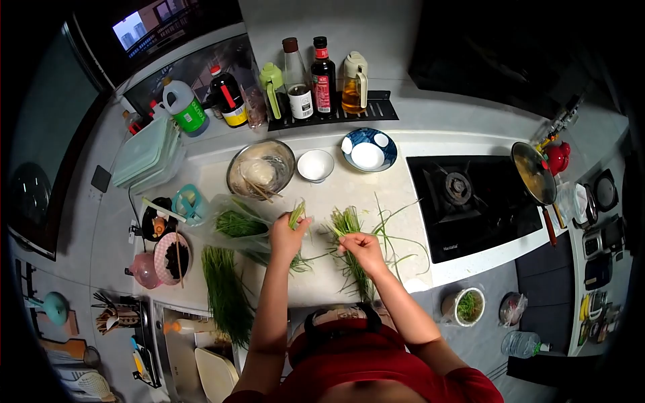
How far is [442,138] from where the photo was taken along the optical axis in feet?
2.566

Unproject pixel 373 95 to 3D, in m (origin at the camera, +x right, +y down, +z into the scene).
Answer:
(0.173, -0.366, 0.622)

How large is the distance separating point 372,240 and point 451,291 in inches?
52.74

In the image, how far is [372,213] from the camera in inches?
27.80

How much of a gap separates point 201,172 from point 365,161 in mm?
741

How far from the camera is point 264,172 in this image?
0.750 m

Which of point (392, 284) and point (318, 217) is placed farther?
point (318, 217)

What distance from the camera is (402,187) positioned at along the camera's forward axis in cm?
74.0

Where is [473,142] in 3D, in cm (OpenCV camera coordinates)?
(72.8, -29.3, 77.2)

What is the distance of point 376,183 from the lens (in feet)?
2.476

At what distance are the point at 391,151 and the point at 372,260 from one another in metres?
0.476

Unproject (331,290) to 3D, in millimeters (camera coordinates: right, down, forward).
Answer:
(29, 276, 612)

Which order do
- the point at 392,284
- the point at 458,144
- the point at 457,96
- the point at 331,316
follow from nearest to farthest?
the point at 392,284, the point at 331,316, the point at 457,96, the point at 458,144

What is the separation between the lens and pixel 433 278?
589mm

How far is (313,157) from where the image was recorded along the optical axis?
0.735m

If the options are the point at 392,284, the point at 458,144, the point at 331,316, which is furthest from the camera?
the point at 458,144

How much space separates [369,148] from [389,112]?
247mm

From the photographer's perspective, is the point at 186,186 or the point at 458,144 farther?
the point at 458,144

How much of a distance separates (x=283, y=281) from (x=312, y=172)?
1.502 feet

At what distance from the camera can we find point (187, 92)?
0.558 metres

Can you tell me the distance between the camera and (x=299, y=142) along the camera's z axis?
2.636 feet

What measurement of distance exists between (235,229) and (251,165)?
248 mm

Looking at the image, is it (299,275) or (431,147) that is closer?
(299,275)
